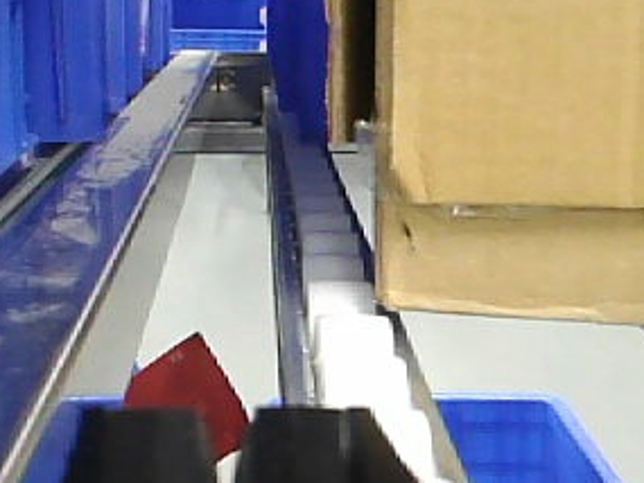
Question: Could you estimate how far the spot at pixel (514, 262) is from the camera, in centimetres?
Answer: 32.1cm

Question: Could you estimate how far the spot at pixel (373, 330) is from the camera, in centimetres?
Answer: 32.2cm

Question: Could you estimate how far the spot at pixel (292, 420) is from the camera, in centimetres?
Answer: 11.0cm

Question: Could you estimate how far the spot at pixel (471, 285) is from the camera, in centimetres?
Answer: 32.3cm

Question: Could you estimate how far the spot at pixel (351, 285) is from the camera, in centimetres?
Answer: 35.5cm

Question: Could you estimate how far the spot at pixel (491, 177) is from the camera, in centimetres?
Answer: 31.1cm

